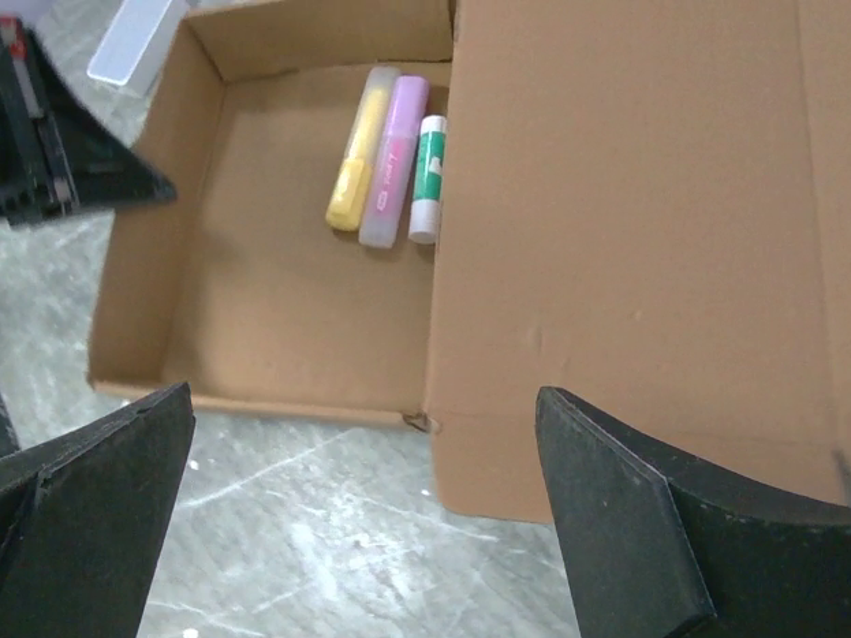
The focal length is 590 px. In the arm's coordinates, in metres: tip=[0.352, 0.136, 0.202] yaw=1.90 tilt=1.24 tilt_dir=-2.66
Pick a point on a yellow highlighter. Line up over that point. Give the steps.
Yellow highlighter: at (350, 191)
Going straight down, the gripper lands at: (496, 455)
Error right in the picture ≈ -0.093 m
Error up in the picture ≈ 0.174 m
Picture right, in the arm's axes = (cos(yaw), sin(yaw)) = (cos(1.90), sin(1.90)) = (-0.323, 0.946)
Picture up, in the arm's axes = (-sin(yaw), cos(yaw)) = (-0.946, -0.323)
Move = error right × picture right + error up × picture up = -0.093 × (-0.323, 0.946) + 0.174 × (-0.946, -0.323) = (-0.135, -0.144) m
Goal = tip + move = (0.352, 0.136) + (-0.135, -0.144) = (0.217, -0.008) m
Distance to move = √((-0.135)² + (-0.144)²) = 0.197 m
Lined up before moving (within 0.02 m)? 0.197 ≥ 0.02, so no
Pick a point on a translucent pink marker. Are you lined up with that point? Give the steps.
Translucent pink marker: at (411, 89)
Going straight down, the gripper lands at: (496, 455)
Error right in the picture ≈ -0.051 m
Error up in the picture ≈ 0.244 m
Picture right, in the arm's axes = (cos(yaw), sin(yaw)) = (cos(1.90), sin(1.90)) = (-0.323, 0.946)
Picture up, in the arm's axes = (-sin(yaw), cos(yaw)) = (-0.946, -0.323)
Move = error right × picture right + error up × picture up = -0.051 × (-0.323, 0.946) + 0.244 × (-0.946, -0.323) = (-0.214, -0.127) m
Goal = tip + move = (0.352, 0.136) + (-0.214, -0.127) = (0.138, 0.009) m
Distance to move = √((-0.214)² + (-0.127)²) = 0.249 m
Lined up (within 0.02 m)? 0.249 ≥ 0.02, so no
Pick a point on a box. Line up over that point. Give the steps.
Box: at (693, 267)
Going straight down, the gripper lands at: (496, 455)
Error right in the picture ≈ 0.093 m
Error up in the picture ≈ 0.089 m
Picture right, in the arm's axes = (cos(yaw), sin(yaw)) = (cos(1.90), sin(1.90)) = (-0.323, 0.946)
Picture up, in the arm's axes = (-sin(yaw), cos(yaw)) = (-0.946, -0.323)
Move = error right × picture right + error up × picture up = 0.093 × (-0.323, 0.946) + 0.089 × (-0.946, -0.323) = (-0.114, 0.059) m
Goal = tip + move = (0.352, 0.136) + (-0.114, 0.059) = (0.238, 0.195) m
Distance to move = √((-0.114)² + 0.059²) = 0.128 m
Lined up before moving (within 0.02 m)? 0.128 ≥ 0.02, so no
